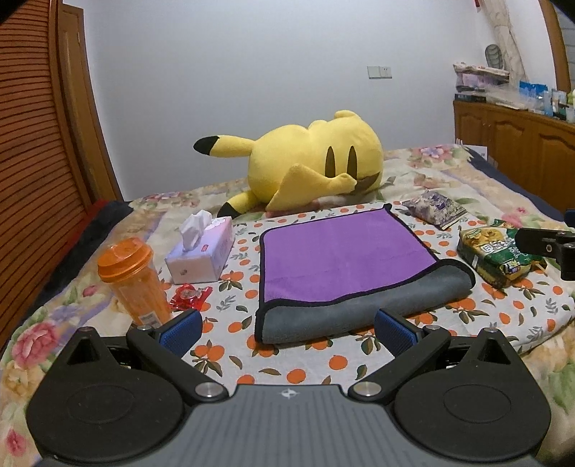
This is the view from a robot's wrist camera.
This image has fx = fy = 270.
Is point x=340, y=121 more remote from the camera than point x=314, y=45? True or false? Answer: false
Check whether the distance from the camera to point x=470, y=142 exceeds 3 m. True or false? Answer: false
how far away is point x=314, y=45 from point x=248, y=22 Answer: Estimated: 0.46 m.
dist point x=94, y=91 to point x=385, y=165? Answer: Somewhere around 2.04 m.
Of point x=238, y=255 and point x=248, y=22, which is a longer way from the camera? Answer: Point x=248, y=22 lies farther out.
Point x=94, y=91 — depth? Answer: It's roughly 1.32 m from the lens.
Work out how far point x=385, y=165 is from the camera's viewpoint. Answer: It's about 0.93 m away.
